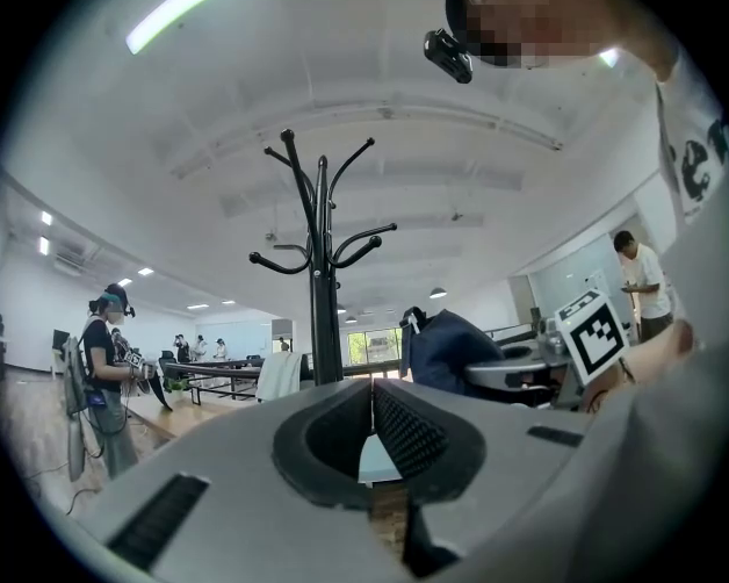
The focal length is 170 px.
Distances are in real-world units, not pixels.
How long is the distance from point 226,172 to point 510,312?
6720mm

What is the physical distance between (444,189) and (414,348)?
3469 mm

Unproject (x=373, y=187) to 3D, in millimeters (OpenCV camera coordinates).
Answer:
(141, -1756, 2691)

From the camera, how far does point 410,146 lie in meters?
1.985

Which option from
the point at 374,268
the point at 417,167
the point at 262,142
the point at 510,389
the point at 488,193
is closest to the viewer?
the point at 510,389

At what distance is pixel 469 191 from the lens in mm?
2762

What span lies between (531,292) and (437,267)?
3001 mm

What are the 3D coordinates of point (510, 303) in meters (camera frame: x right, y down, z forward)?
(4.008, 0.351, 3.990)

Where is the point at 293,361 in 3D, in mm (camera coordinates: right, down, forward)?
(-516, 509, 1173)

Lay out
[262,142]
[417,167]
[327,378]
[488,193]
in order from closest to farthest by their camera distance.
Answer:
[327,378]
[262,142]
[417,167]
[488,193]

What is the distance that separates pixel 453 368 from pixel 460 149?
3118mm

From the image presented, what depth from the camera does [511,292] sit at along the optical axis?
4032mm

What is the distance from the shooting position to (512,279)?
4160 mm

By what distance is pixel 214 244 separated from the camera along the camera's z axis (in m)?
2.643

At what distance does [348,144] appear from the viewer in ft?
6.263

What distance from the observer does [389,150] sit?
6.672ft

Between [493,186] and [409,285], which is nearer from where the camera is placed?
[493,186]

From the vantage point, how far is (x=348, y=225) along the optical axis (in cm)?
365.6

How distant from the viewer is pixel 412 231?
391.8cm

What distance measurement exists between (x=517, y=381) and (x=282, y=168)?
9.883 ft

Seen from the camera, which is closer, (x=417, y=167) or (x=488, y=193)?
(x=417, y=167)

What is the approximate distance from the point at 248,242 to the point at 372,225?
8.782 feet

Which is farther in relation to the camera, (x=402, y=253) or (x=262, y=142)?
(x=402, y=253)
